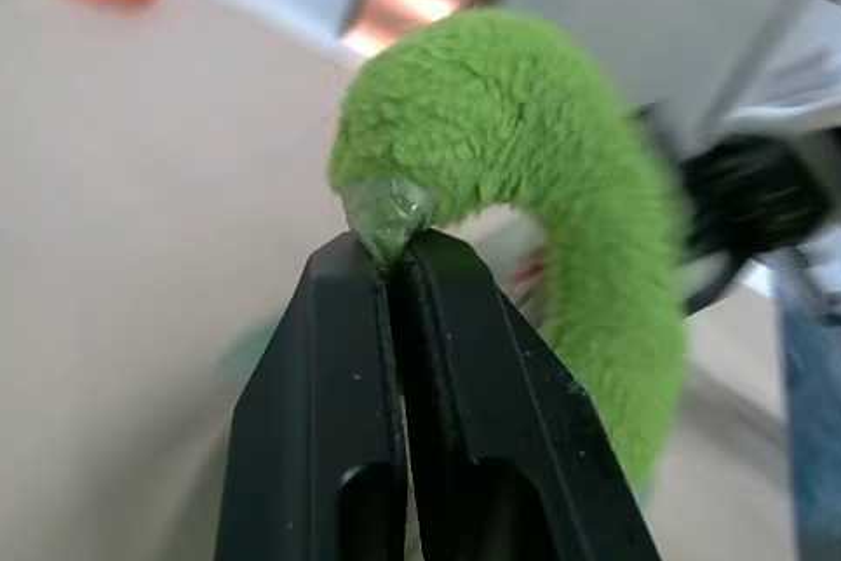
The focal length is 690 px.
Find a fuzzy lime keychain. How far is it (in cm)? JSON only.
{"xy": [481, 110], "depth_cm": 9.2}
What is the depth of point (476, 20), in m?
0.10
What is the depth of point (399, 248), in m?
0.09
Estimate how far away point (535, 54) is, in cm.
9.6
